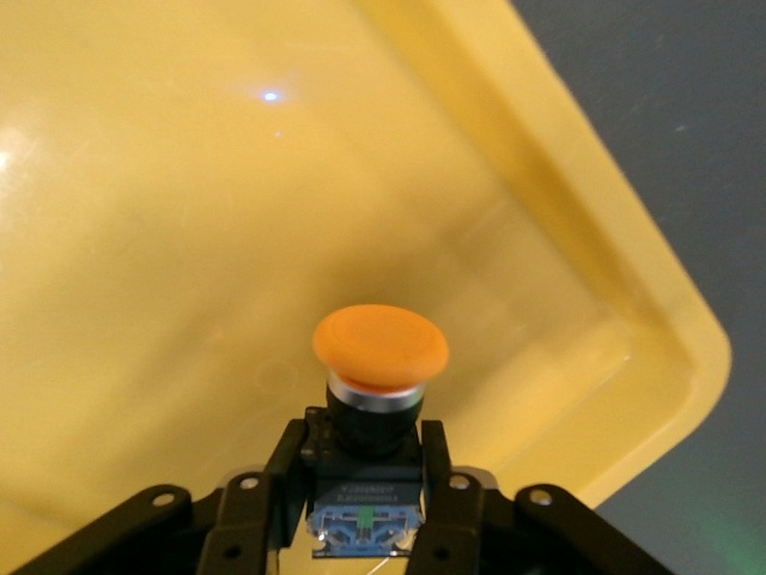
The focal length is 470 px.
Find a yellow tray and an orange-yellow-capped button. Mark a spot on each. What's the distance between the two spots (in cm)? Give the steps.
Yellow tray: pixel (232, 170), depth ≈ 14.3 cm
Orange-yellow-capped button: pixel (384, 347), depth ≈ 13.0 cm
Difference in the image plane ≈ 7.1 cm
Depth difference = 14.3 - 13.0 = 1.3 cm
Total distance = √(difference in the image plane² + depth difference²) = √(7.1² + 1.3²) = 7.2 cm
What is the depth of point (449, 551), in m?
0.09
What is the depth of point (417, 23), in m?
0.13
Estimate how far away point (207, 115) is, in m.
0.14
